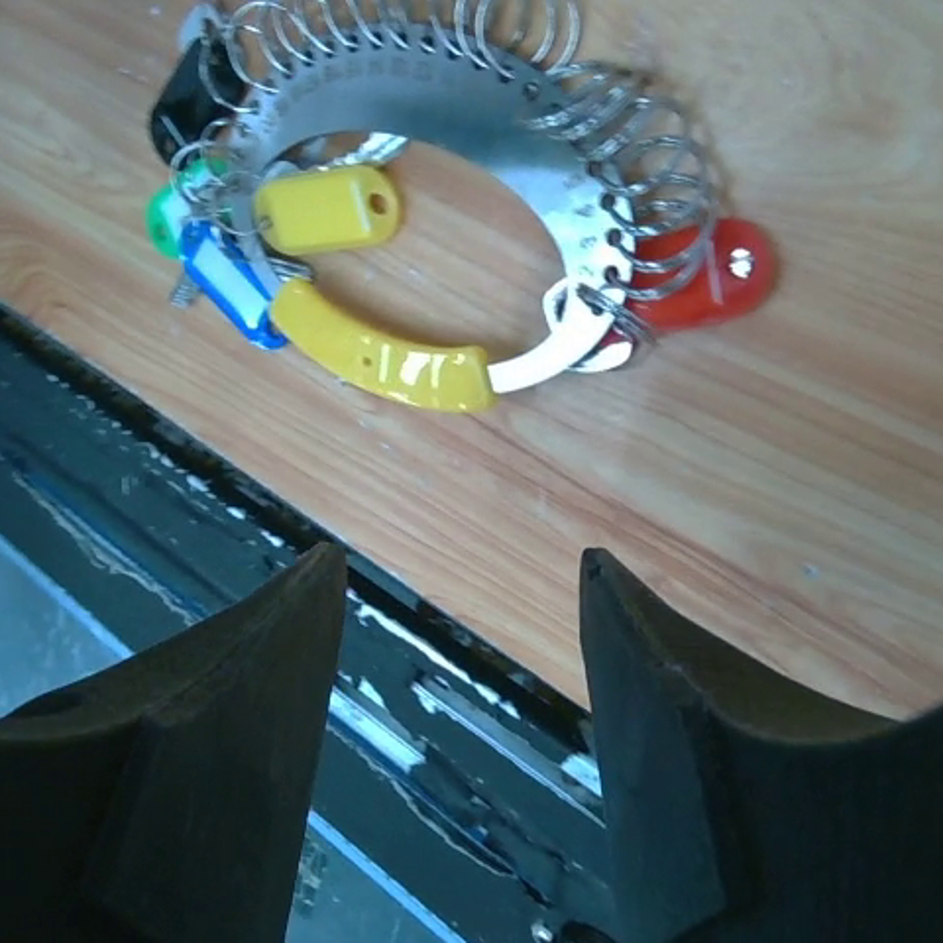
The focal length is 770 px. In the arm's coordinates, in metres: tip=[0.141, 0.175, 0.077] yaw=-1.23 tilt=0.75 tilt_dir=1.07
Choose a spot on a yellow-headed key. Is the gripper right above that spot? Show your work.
Yellow-headed key: at (344, 207)
Going straight down, the gripper lands at: (603, 470)
Error right in the picture ≈ -0.077 m
Error up in the picture ≈ 0.067 m
Picture right, in the arm's axes = (cos(yaw), sin(yaw)) = (cos(-1.23), sin(-1.23)) = (0.334, -0.942)
Picture up, in the arm's axes = (-sin(yaw), cos(yaw)) = (0.942, 0.334)
Move = error right * picture right + error up * picture up = -0.077 * (0.334, -0.942) + 0.067 * (0.942, 0.334) = (0.037, 0.095) m
New position = tip + move = (0.141, 0.175) + (0.037, 0.095) = (0.178, 0.270) m
Length of the move = sqrt(0.037^2 + 0.095^2) = 0.102 m
Lined up (within 0.02 m)? 0.102 >= 0.02, so no
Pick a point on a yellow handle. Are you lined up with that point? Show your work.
Yellow handle: at (417, 374)
Going straight down, the gripper lands at: (603, 470)
Error right in the picture ≈ -0.048 m
Error up in the picture ≈ 0.023 m
Picture right, in the arm's axes = (cos(yaw), sin(yaw)) = (cos(-1.23), sin(-1.23)) = (0.334, -0.942)
Picture up, in the arm's axes = (-sin(yaw), cos(yaw)) = (0.942, 0.334)
Move = error right * picture right + error up * picture up = -0.048 * (0.334, -0.942) + 0.023 * (0.942, 0.334) = (0.006, 0.053) m
New position = tip + move = (0.141, 0.175) + (0.006, 0.053) = (0.147, 0.228) m
Length of the move = sqrt(0.006^2 + 0.053^2) = 0.053 m
Lined up (within 0.02 m)? 0.053 >= 0.02, so no
